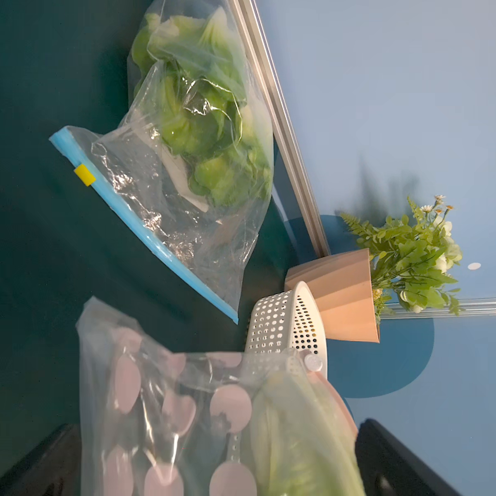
From the fingertips, the distance to the blue zip strip comes to 19.7cm.
In the eye-in-hand camera, the up/down gap between the gripper's aim and the bag near [180, 171] is 4.6cm up.
To line up with the basket near [285, 324], the gripper must shift right.
